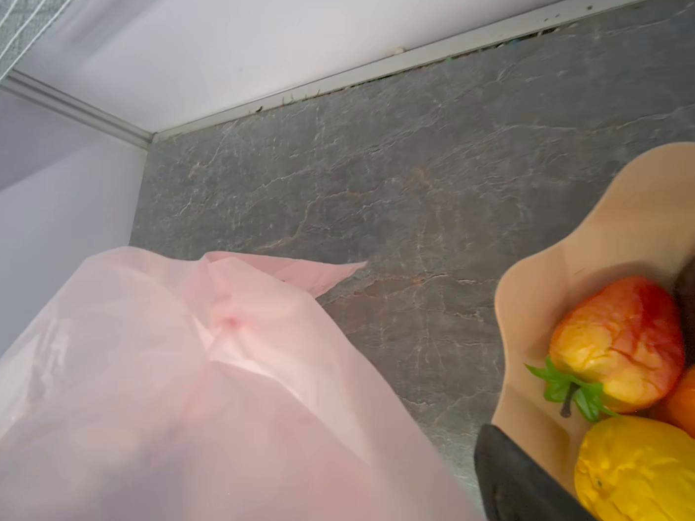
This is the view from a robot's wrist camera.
the plastic bag at (183, 423) left or right of hand = left
the plastic bag at (183, 423) axial distance ahead of gripper (metres) = 0.088
